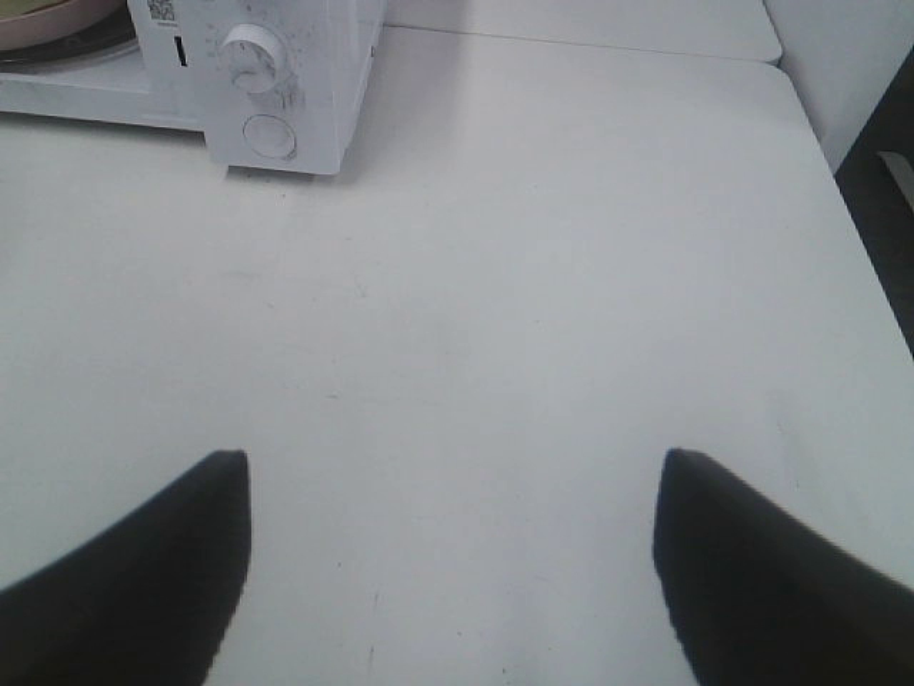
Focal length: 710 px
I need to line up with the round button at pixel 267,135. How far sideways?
0.122 m to the left
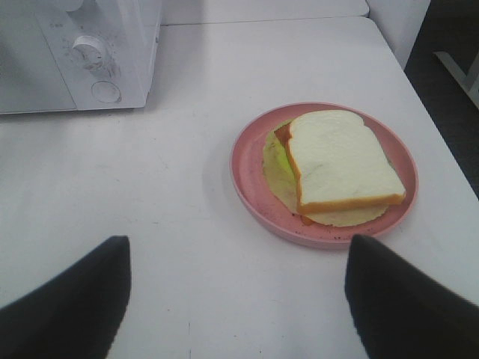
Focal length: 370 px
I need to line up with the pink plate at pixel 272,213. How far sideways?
0.042 m to the right
